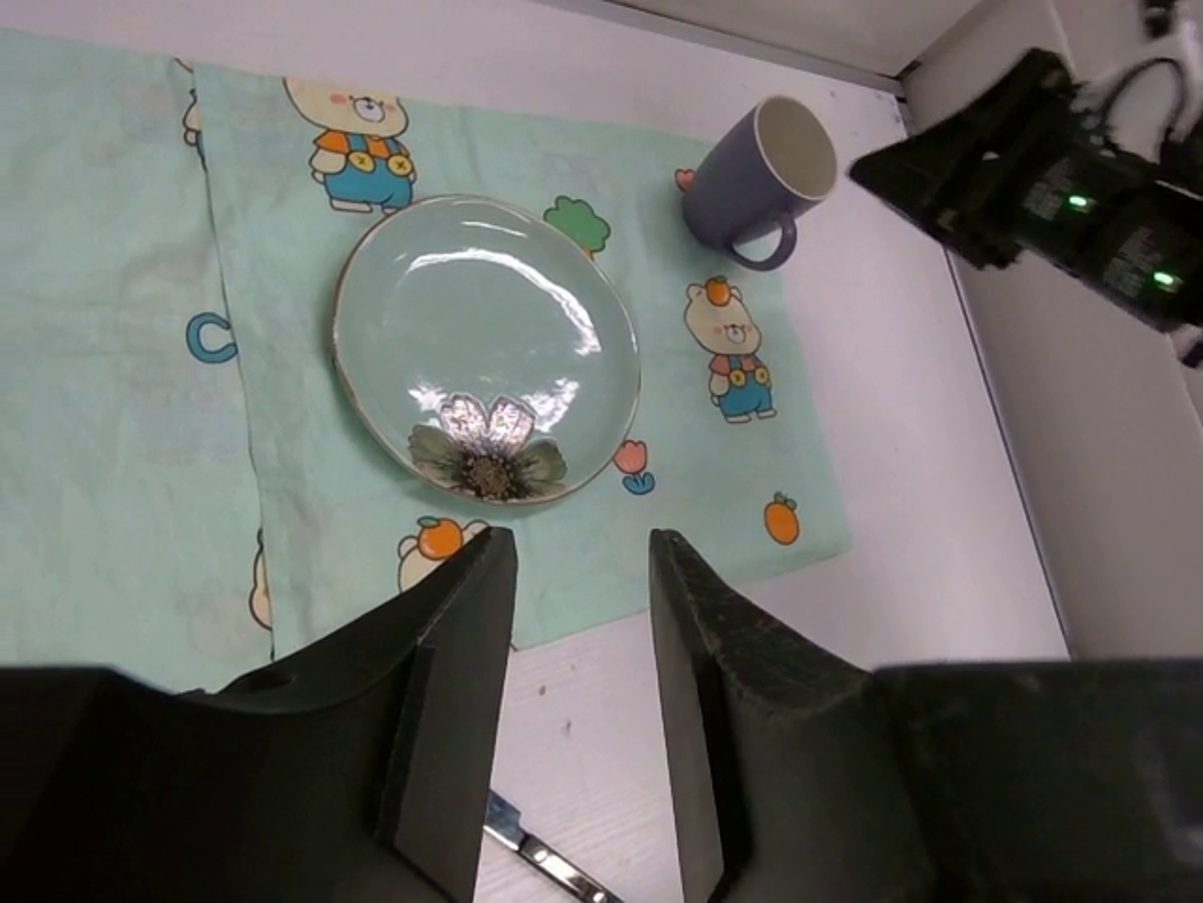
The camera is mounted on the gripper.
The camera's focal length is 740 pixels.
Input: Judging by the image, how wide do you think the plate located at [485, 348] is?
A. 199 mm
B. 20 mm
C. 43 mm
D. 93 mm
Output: A
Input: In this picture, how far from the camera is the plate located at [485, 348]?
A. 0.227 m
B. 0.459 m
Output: B
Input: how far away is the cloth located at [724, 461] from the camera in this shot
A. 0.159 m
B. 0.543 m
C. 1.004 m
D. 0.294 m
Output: B
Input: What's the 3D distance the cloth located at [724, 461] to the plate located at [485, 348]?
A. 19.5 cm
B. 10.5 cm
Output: A
